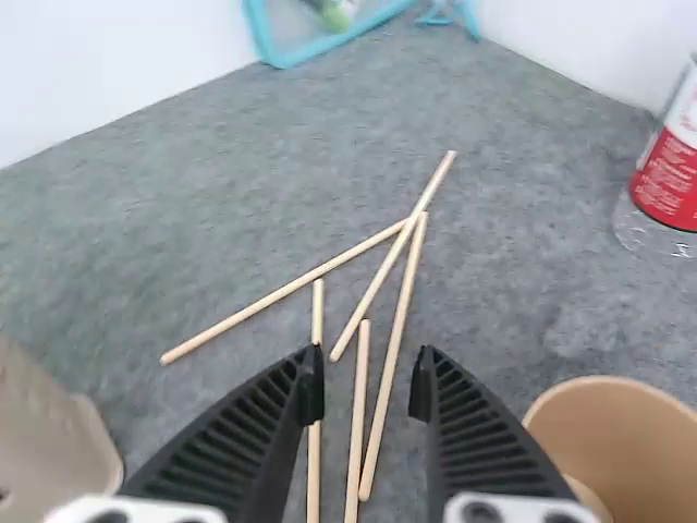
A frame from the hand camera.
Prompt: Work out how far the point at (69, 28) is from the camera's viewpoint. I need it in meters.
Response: The depth is 0.392 m.

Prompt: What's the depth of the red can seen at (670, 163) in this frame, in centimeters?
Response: It's about 28.1 cm away.

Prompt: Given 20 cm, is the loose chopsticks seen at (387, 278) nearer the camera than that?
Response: No.

